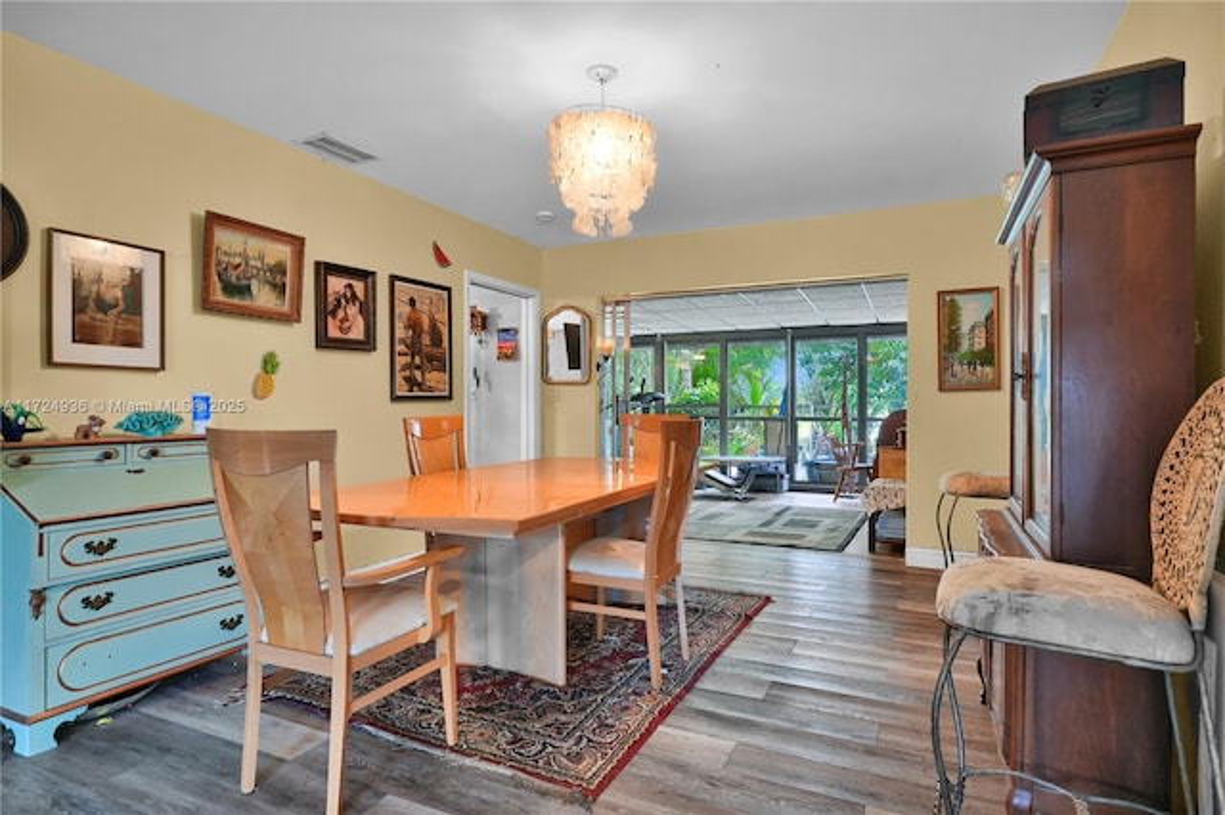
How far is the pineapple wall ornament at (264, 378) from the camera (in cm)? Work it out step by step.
Edges: (271, 350), (259, 400)
Actual span ≈ 26.4 cm
Span in pixels = √((271 − 259)² + (400 − 350)²) = 51 px
Focal length ≈ 640 px
Depth = focal length × actual span / span in pixels = 640 × 26.4 / 51 = 331.3 cm
